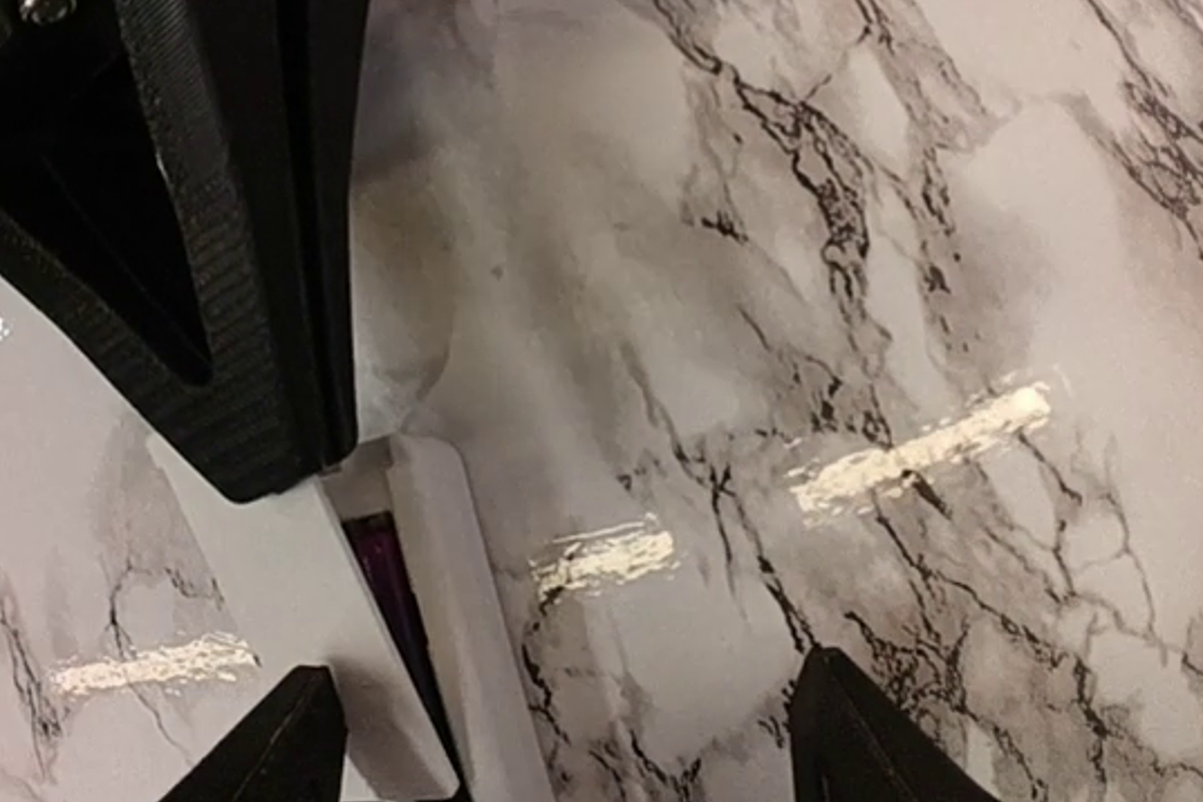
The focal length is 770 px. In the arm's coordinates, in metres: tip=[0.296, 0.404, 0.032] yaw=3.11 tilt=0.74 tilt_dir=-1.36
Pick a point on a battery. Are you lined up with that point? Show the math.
Battery: at (386, 570)
Spot straight below the gripper: (595, 667)
Gap right in the picture ≈ -0.027 m
Gap up in the picture ≈ 0.017 m
Picture right, in the arm's axes = (cos(yaw), sin(yaw)) = (cos(3.11), sin(3.11)) = (-1.000, 0.032)
Picture up, in the arm's axes = (-sin(yaw), cos(yaw)) = (-0.032, -1.000)
Move = gap right * picture right + gap up * picture up = -0.027 * (-1.000, 0.032) + 0.017 * (-0.032, -1.000) = (0.026, -0.018) m
Goal = tip + move = (0.296, 0.404) + (0.026, -0.018) = (0.322, 0.386) m
Distance to move = sqrt(0.026^2 + (-0.018)^2) = 0.032 m
Lined up (within 0.02 m)? 0.032 >= 0.02, so no
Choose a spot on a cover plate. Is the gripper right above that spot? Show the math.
Cover plate: at (290, 599)
Spot straight below the gripper: (595, 667)
Gap right in the picture ≈ -0.034 m
Gap up in the picture ≈ 0.013 m
Picture right, in the arm's axes = (cos(yaw), sin(yaw)) = (cos(3.11), sin(3.11)) = (-1.000, 0.032)
Picture up, in the arm's axes = (-sin(yaw), cos(yaw)) = (-0.032, -1.000)
Move = gap right * picture right + gap up * picture up = -0.034 * (-1.000, 0.032) + 0.013 * (-0.032, -1.000) = (0.034, -0.014) m
Goal = tip + move = (0.296, 0.404) + (0.034, -0.014) = (0.330, 0.390) m
Distance to move = sqrt(0.034^2 + (-0.014)^2) = 0.037 m
Lined up (within 0.02 m)? 0.037 >= 0.02, so no
